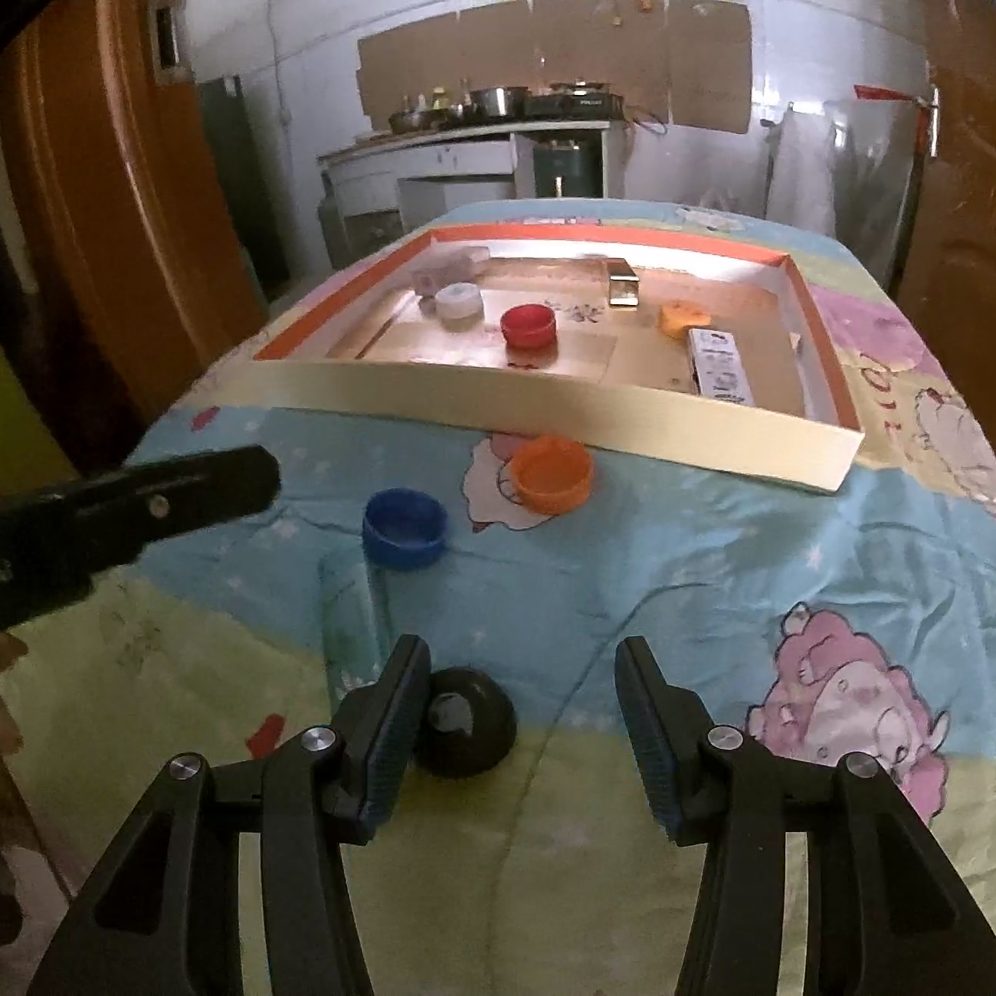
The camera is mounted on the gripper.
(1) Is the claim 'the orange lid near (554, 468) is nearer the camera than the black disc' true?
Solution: No.
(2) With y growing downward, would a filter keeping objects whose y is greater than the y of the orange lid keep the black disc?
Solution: Yes.
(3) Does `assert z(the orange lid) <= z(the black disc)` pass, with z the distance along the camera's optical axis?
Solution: No.
